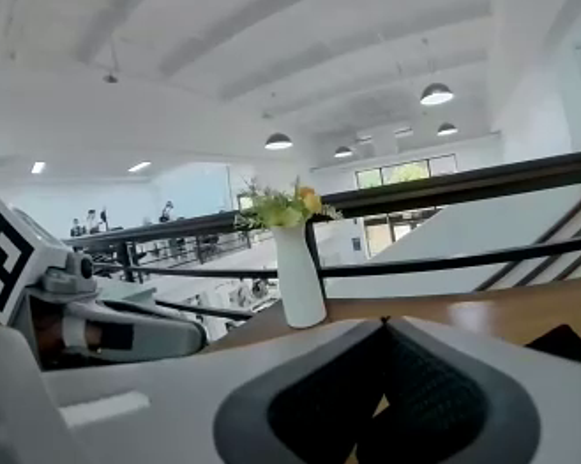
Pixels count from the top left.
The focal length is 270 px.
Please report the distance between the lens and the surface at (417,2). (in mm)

2509 mm

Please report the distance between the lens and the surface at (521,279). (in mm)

1486 mm

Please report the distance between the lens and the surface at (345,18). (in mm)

3002 mm

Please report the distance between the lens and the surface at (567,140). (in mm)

1731 mm

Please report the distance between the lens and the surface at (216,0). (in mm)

2795 mm

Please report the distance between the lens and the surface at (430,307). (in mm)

538 mm

